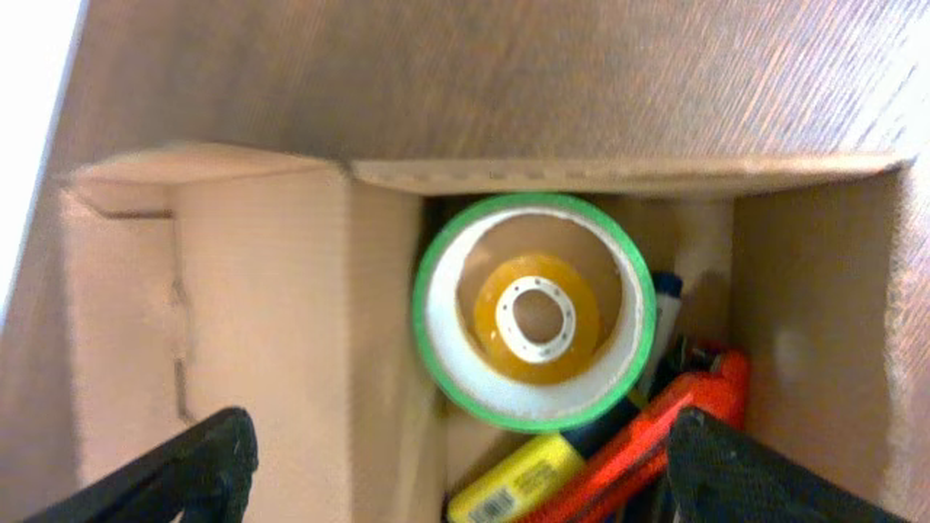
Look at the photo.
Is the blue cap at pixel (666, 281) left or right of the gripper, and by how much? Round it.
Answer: right: 0.09 m
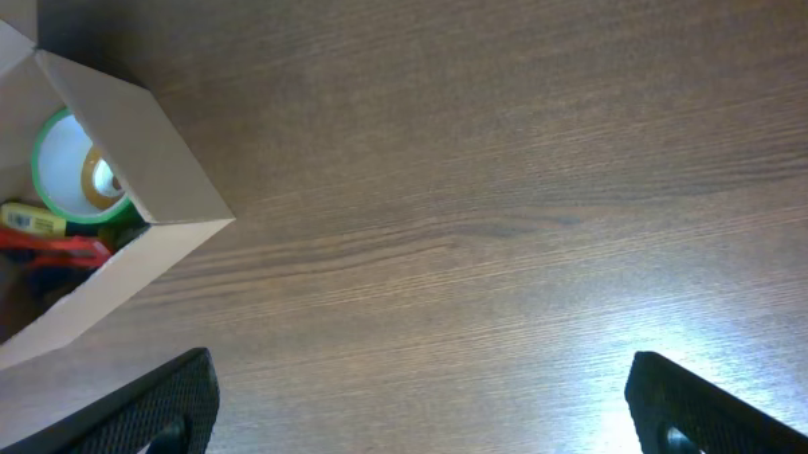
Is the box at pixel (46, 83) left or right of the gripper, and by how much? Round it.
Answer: left: 0.26 m
